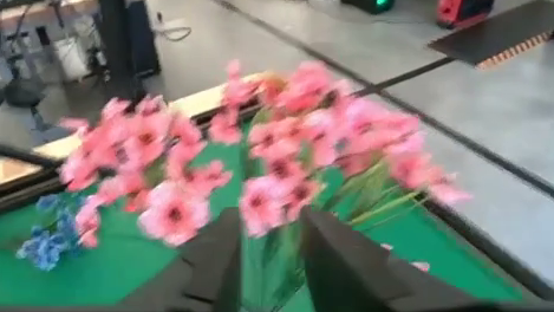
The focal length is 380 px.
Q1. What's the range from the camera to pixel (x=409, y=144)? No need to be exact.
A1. About 0.3 m.

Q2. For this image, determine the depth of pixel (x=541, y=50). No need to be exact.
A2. About 2.9 m.

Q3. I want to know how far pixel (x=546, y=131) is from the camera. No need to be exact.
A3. About 2.2 m.

